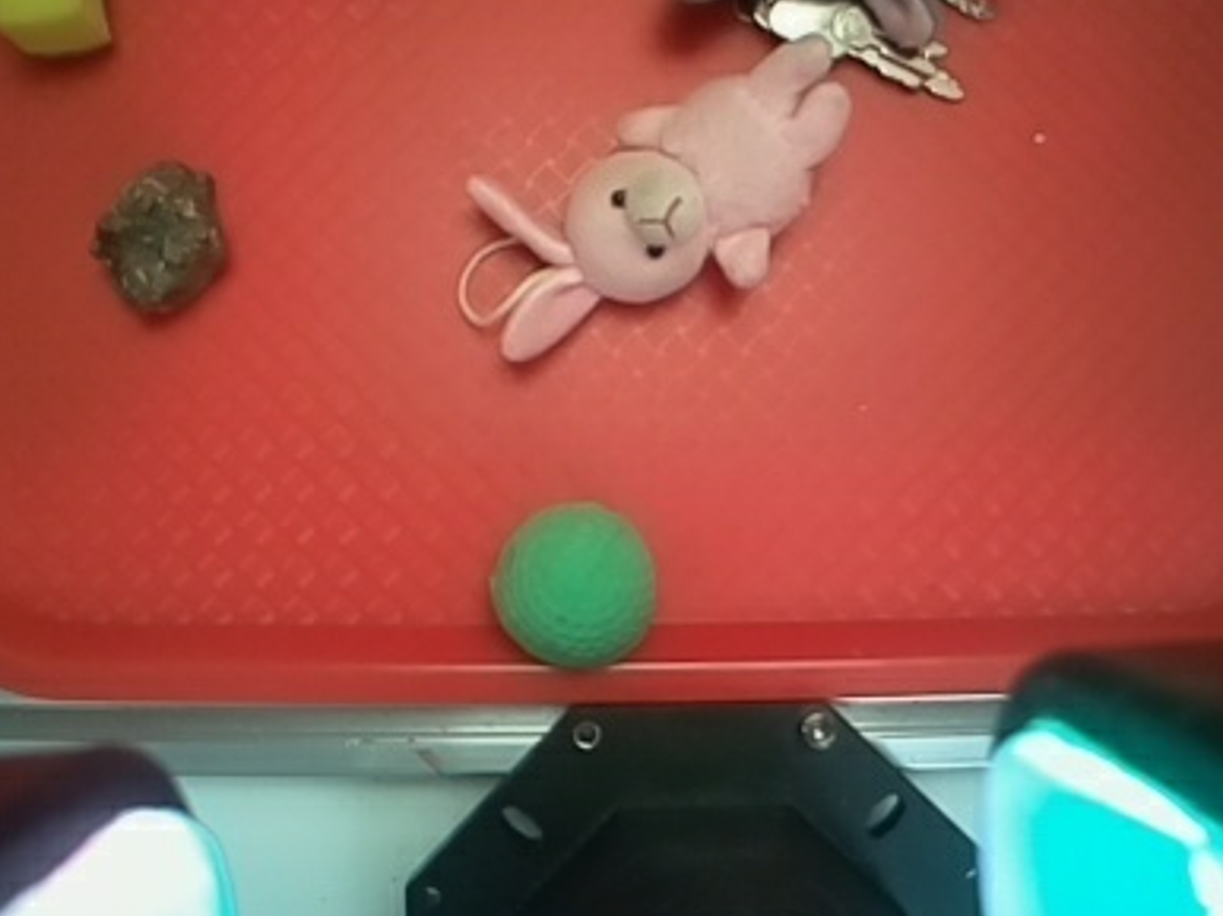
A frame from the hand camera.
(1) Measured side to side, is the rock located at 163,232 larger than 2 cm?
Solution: yes
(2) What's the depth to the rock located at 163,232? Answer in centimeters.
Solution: From where the picture was taken, the rock located at 163,232 is about 27.9 cm away.
